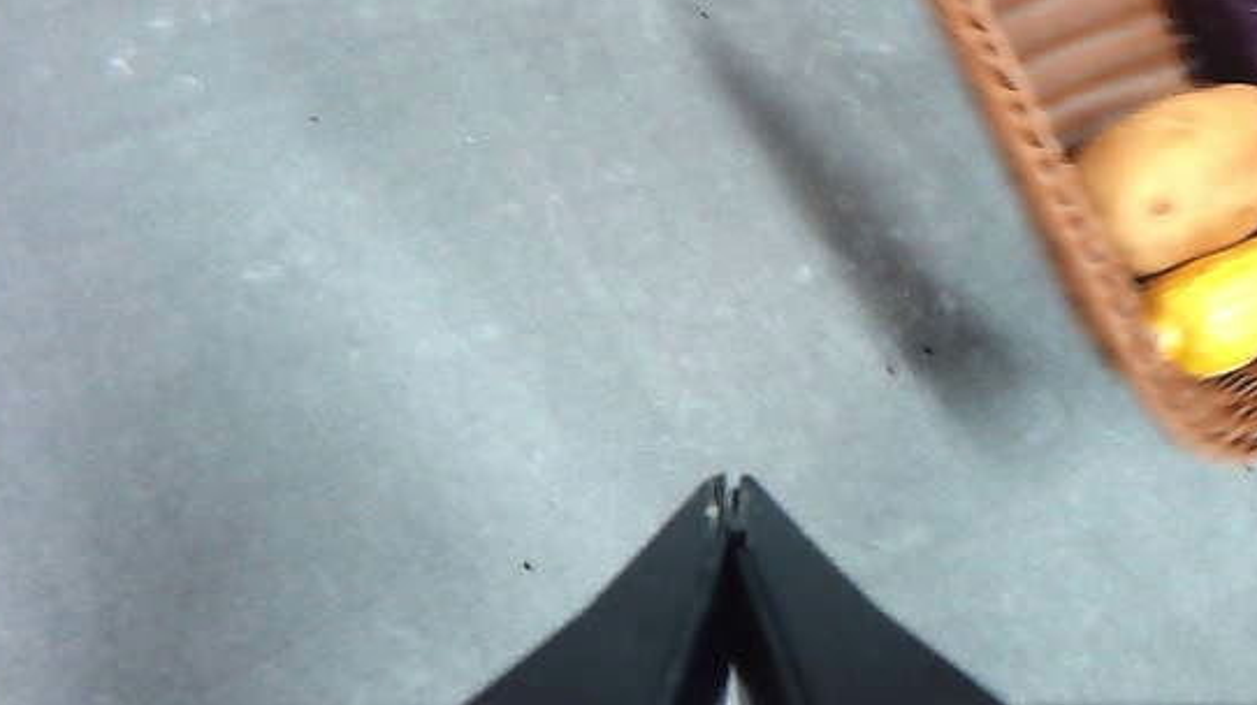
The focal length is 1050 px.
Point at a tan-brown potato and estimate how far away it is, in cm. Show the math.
Pixel: (1200, 168)
Opposite edges: (1167, 97), (1238, 238)
Size in pixels = √((1238 − 1167)² + (238 − 97)²) = 158 px
Real size ≈ 5.7 cm
Depth = focal length × real size / size in pixels = 1050 × 5.7 / 158 = 37.9 cm
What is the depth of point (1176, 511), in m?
0.488
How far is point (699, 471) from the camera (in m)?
0.440
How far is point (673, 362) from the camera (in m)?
0.468
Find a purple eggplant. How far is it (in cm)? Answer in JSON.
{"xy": [1234, 8], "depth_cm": 41.2}
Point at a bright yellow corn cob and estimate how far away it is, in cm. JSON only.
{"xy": [1234, 302], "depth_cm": 36.0}
